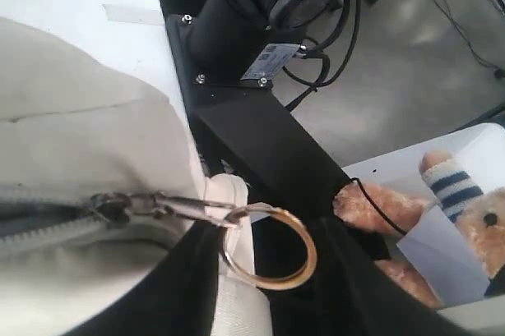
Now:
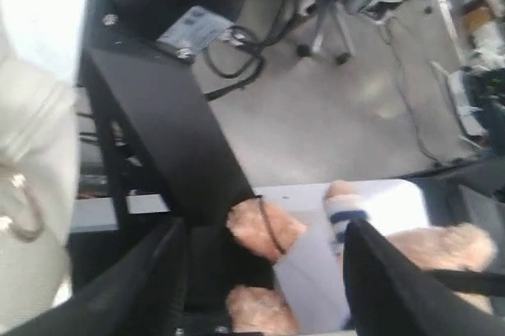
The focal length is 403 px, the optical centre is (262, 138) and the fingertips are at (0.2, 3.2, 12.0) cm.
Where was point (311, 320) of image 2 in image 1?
[447, 284]
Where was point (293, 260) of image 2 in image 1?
[415, 238]
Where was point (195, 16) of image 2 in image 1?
[269, 51]
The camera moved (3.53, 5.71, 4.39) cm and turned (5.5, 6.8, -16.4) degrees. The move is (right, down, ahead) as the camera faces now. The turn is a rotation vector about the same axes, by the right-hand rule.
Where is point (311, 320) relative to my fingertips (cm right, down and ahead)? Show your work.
Same point in image 1: (447, 284)
Lens distortion: small
Without the rotation = (447, 284) rotated by (-5.5, -6.8, 16.4) degrees = (346, 363)
Disparity in y = 363 - 320 = 43 px
Pixels from centre = 363 - 138 = 225 px
Depth = (focal length * move down - pixels from centre * move ahead) / disparity = (403 * 5.71 - 225 * 4.39) / 43 = (2301.13 - 987.75) / 43 = 1313.38 / 43 = 30.5 cm
Right of the camera = (x - centre x) * depth / focal length = (311 - 262) * 30.5 / 403 = 3.7 cm
Down from the camera = (y - centre y) * depth / focal length = (320 - 138) * 30.5 / 403 = 13.8 cm
Offset = (right, down, depth) - fingertips = (3.7, 13.8, 30.5) - (0.2, 3.2, 12.0) = (3.5, 10.6, 18.5) cm
Between the fingers? no
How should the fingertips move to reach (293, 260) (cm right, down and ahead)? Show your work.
Same point in image 1: (415, 238)
Lens distortion: small
Without the rotation = (415, 238) rotated by (-5.5, -6.8, 16.4) degrees = (328, 309)
Disparity in y = 309 - 260 = 49 px
Pixels from centre = 309 - 138 = 171 px
Depth = (focal length * move down - pixels from centre * move ahead) / disparity = (403 * 5.71 - 171 * 4.39) / 49 = (2301.13 - 750.69) / 49 = 1550.44 / 49 = 31.6 cm
Right of the camera = (x - centre x) * depth / focal length = (293 - 262) * 31.6 / 403 = 2.4 cm
Down from the camera = (y - centre y) * depth / focal length = (260 - 138) * 31.6 / 403 = 9.6 cm
Offset = (right, down, depth) - fingertips = (2.4, 9.6, 31.6) - (0.2, 3.2, 12.0) = (2.2, 6.4, 19.6) cm
Between the fingers? no
